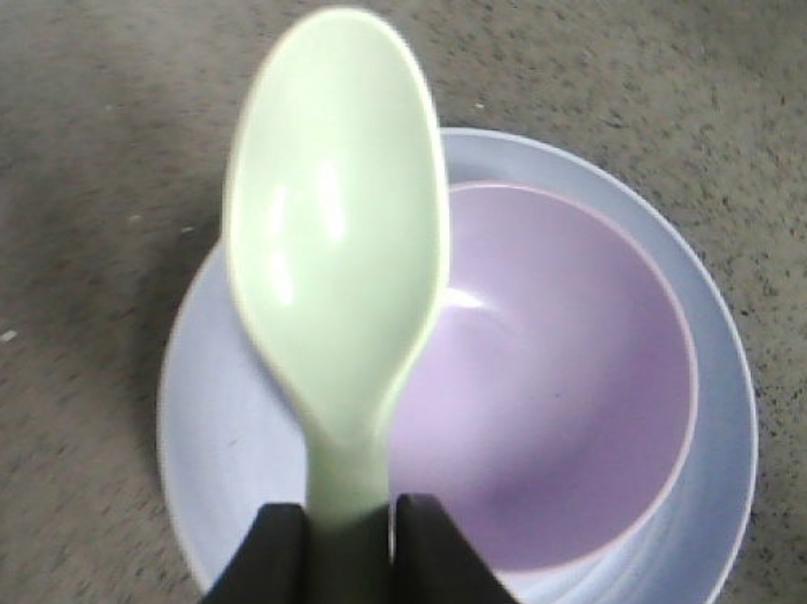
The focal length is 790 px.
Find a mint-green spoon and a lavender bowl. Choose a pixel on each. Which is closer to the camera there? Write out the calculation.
Mint-green spoon: at (335, 208), depth ≈ 12.1 cm
Lavender bowl: at (546, 414), depth ≈ 31.8 cm
Depths: 12.1 < 31.8
Closer to the camera: mint-green spoon
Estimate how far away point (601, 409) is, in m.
0.30
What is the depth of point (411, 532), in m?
0.10
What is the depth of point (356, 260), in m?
0.12
